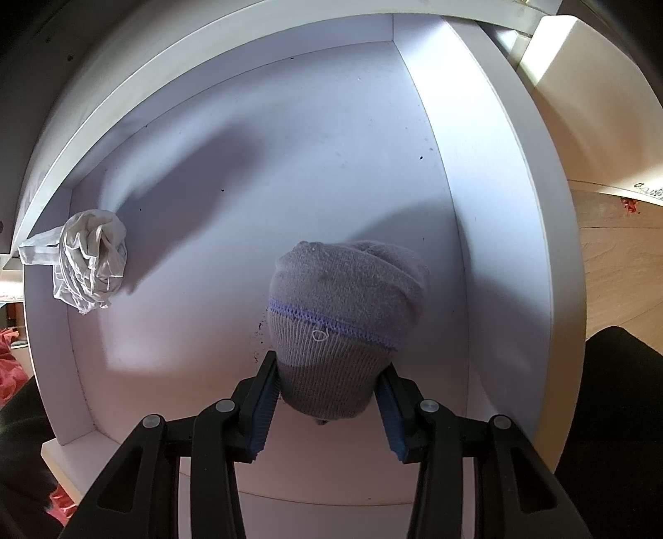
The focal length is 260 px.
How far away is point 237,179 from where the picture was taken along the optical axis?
6.10 inches

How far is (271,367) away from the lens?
0.332ft

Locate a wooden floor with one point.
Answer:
(613,265)

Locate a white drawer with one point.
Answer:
[290, 166]

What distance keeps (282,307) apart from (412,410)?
5.8cm

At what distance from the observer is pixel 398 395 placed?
83 mm

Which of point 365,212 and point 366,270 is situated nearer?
point 366,270

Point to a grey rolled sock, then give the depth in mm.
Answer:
(344,315), 86 mm

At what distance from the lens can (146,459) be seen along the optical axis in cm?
4.6

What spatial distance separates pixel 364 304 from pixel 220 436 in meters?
0.064

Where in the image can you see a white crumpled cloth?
(89, 259)

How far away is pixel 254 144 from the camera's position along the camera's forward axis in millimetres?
152

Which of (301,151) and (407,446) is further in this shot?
(301,151)

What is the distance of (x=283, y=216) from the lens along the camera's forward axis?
148 millimetres

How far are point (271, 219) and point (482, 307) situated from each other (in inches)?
5.03

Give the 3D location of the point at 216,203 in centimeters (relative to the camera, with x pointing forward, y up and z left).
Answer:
(15.8, 5.7, 7.7)

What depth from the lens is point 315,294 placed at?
8.8 cm

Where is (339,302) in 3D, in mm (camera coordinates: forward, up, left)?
(86, -5, -4)

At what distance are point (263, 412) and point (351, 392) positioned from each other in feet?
0.115

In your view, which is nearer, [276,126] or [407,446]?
[407,446]

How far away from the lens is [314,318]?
86mm
